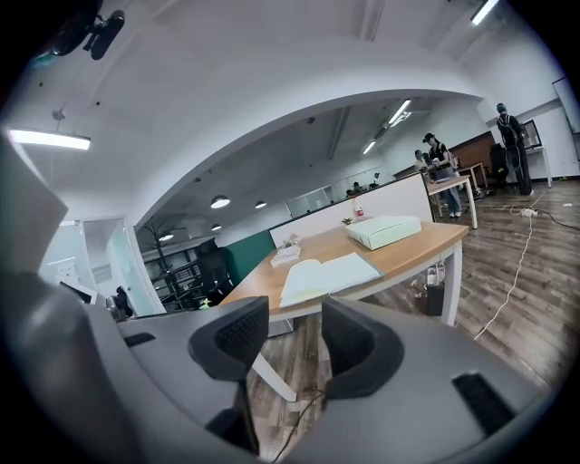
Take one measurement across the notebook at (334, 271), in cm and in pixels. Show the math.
Physical size ≈ 28.7 cm
Opposite edges: (283, 287), (367, 262)
Size in pixels = √((367 − 283)² + (287 − 262)²) = 88 px
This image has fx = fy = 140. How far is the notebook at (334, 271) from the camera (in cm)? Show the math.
Depth = focal length × physical size / size in pixels = 140 × 28.7 / 88 = 45.7 cm
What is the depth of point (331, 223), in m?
1.284
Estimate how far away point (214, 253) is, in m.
1.504
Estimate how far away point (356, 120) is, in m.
3.426
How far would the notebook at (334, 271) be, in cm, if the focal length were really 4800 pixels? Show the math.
Depth = focal length × physical size / size in pixels = 4800 × 28.7 / 88 = 1565.5 cm
